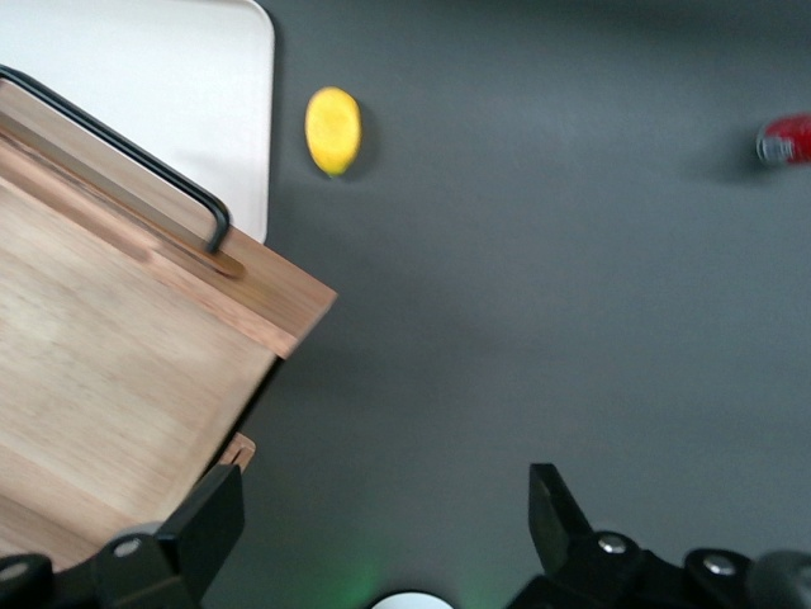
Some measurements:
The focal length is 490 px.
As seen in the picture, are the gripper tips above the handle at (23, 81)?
no
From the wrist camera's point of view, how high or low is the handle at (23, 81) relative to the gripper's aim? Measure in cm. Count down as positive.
-15.1
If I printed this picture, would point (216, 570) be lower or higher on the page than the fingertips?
lower
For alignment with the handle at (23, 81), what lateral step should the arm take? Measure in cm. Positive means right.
-18.0
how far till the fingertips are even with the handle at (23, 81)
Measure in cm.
10.1
